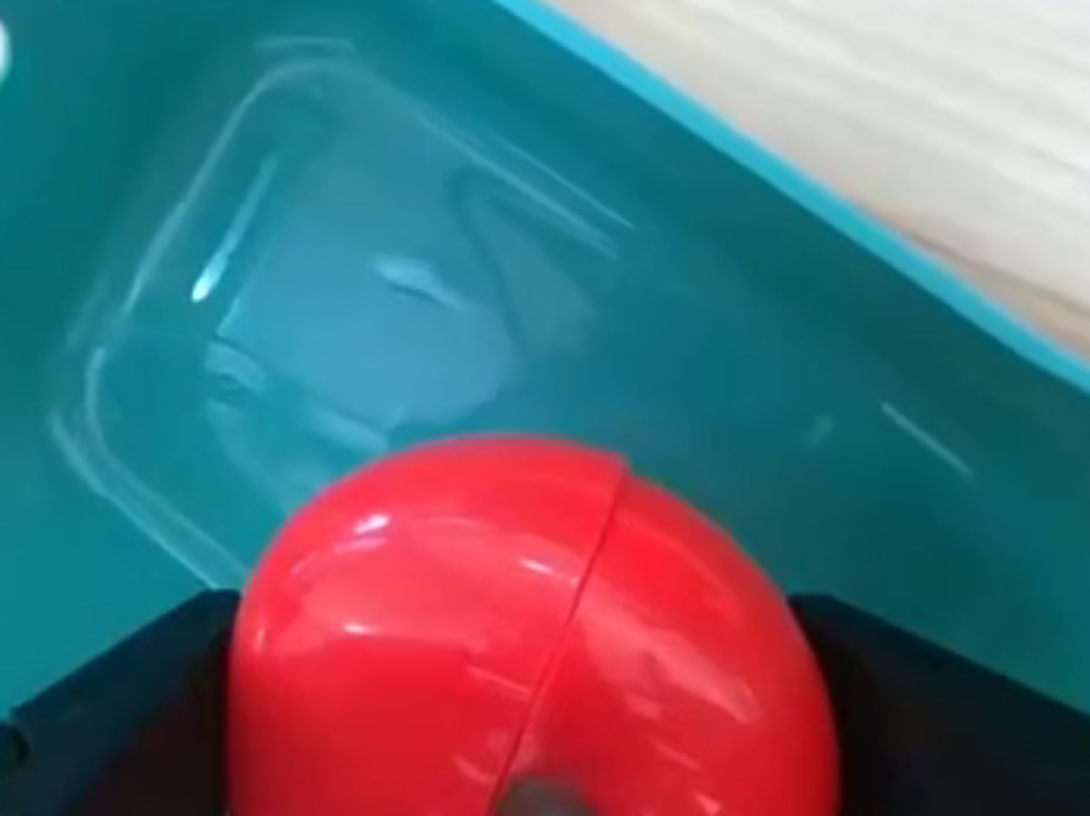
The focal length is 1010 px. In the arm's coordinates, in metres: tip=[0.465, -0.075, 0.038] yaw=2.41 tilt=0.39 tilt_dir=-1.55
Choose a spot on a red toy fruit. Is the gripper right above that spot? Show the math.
Red toy fruit: at (534, 727)
Spot straight below the gripper: (534, 651)
Gap right in the picture: about 0.006 m
Gap up in the picture: about 0.002 m
Picture right, in the arm's axes = (cos(yaw), sin(yaw)) = (cos(2.41), sin(2.41)) = (-0.744, 0.668)
Picture up, in the arm's axes = (-sin(yaw), cos(yaw)) = (-0.668, -0.744)
Move = gap right * picture right + gap up * picture up = 0.006 * (-0.744, 0.668) + 0.002 * (-0.668, -0.744) = (-0.006, 0.003) m
Target = tip + move = (0.465, -0.075) + (-0.006, 0.003) = (0.459, -0.072) m
Length of the move = sqrt((-0.006)^2 + 0.003^2) = 0.007 m
Lined up (within 0.02 m)? 0.007 < 0.02, so yes
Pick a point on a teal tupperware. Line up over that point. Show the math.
Teal tupperware: at (341, 225)
Spot straight below the gripper: (534, 651)
Gap right in the picture: about -0.033 m
Gap up in the picture: about 0.052 m
Picture right, in the arm's axes = (cos(yaw), sin(yaw)) = (cos(2.41), sin(2.41)) = (-0.744, 0.668)
Picture up, in the arm's axes = (-sin(yaw), cos(yaw)) = (-0.668, -0.744)
Move = gap right * picture right + gap up * picture up = -0.033 * (-0.744, 0.668) + 0.052 * (-0.668, -0.744) = (-0.010, -0.061) m
Target = tip + move = (0.465, -0.075) + (-0.010, -0.061) = (0.455, -0.136) m
Length of the move = sqrt((-0.010)^2 + (-0.061)^2) = 0.062 m
Already lined up (within 0.02 m)? 0.062 >= 0.02, so no
